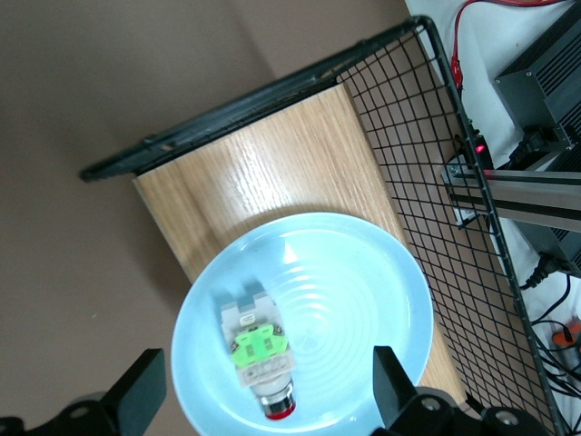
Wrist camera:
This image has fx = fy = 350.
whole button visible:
True
